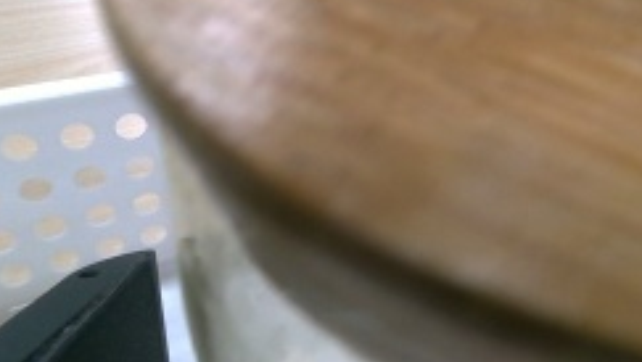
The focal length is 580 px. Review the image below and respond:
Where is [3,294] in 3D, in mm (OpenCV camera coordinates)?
(-98, 35, 183)

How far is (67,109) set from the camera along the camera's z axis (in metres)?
0.156

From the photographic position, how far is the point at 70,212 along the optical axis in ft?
0.577

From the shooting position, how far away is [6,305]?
185mm

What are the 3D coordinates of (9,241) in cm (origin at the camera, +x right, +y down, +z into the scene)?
(-9.0, 1.8, 17.3)

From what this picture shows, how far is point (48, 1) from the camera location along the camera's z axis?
32.7 cm

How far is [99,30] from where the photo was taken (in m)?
0.311

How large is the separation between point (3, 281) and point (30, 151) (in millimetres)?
48

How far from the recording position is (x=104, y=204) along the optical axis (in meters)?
0.180

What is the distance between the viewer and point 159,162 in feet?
0.591

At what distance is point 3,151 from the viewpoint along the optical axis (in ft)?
0.510

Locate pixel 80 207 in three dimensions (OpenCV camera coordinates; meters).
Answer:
(-0.071, 0.008, 0.176)

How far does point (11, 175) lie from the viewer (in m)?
0.160
